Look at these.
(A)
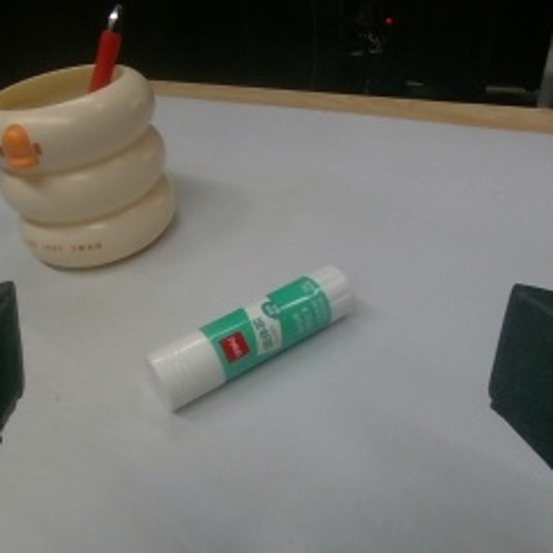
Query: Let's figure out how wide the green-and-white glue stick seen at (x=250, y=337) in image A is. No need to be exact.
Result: approx. 2 centimetres
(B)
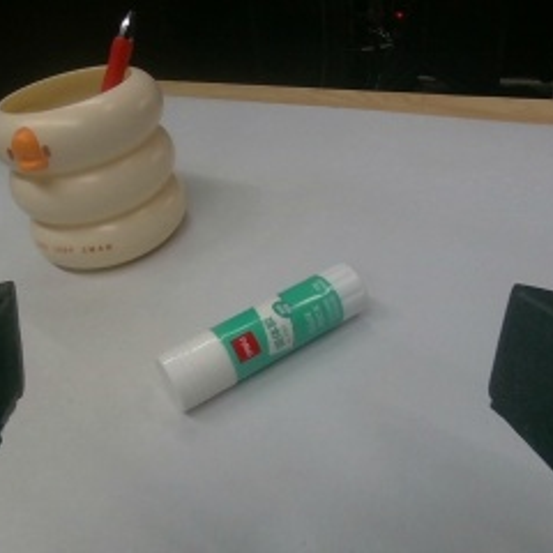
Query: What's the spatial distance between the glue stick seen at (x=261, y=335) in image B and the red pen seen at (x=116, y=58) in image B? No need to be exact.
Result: approx. 19 centimetres
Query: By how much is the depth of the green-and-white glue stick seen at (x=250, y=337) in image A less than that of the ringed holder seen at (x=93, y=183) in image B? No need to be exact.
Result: 6 centimetres
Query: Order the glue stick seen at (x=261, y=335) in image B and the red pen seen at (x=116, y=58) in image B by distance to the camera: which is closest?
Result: the glue stick
